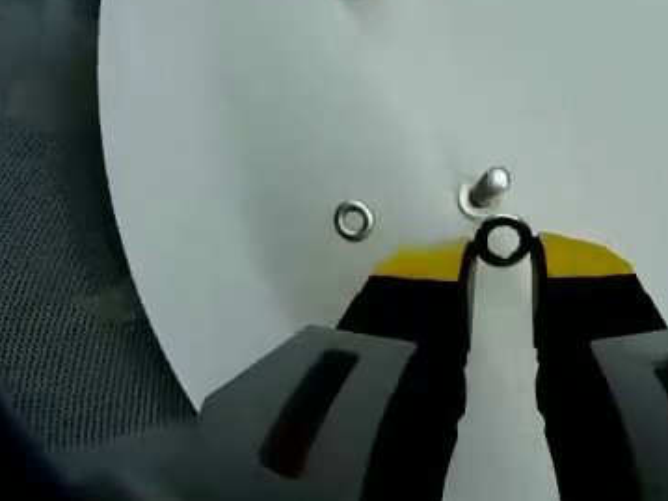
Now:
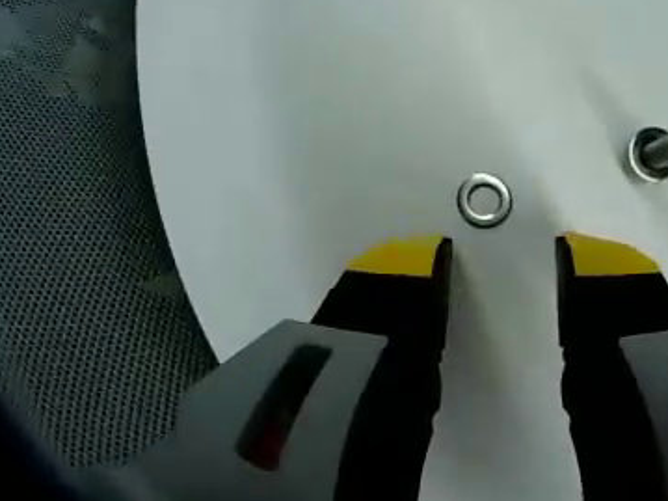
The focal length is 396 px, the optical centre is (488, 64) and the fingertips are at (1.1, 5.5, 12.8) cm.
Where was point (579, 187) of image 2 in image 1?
[425, 215]
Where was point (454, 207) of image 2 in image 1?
[333, 224]
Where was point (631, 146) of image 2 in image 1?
[462, 188]
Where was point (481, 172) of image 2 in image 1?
[352, 199]
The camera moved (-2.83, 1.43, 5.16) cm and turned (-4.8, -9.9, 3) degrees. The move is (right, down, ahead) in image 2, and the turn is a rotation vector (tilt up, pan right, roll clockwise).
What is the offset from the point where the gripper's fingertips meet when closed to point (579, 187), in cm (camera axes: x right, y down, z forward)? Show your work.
Same point in image 1: (425, 215)
Lens distortion: too large to triangulate
Estimated depth ≈ 13.6 cm
Right of the camera ≈ 3.3 cm
Down from the camera ≈ 4.4 cm
Offset = (right, down, depth) − fingertips = (3.3, 4.4, 13.6) − (1.1, 5.5, 12.8) = (2.2, -1.1, 0.8) cm
If I closed now, would that point be between the fingertips? maybe
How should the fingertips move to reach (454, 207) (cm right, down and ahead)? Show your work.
Same point in image 1: (333, 224)
Lens distortion: too large to triangulate
Estimated depth ≈ 13.5 cm
Right of the camera ≈ -1.2 cm
Down from the camera ≈ 5.1 cm
Offset = (right, down, depth) − fingertips = (-1.2, 5.1, 13.5) − (1.1, 5.5, 12.8) = (-2.3, -0.4, 0.7) cm
If I closed now, would that point be between the fingertips? maybe
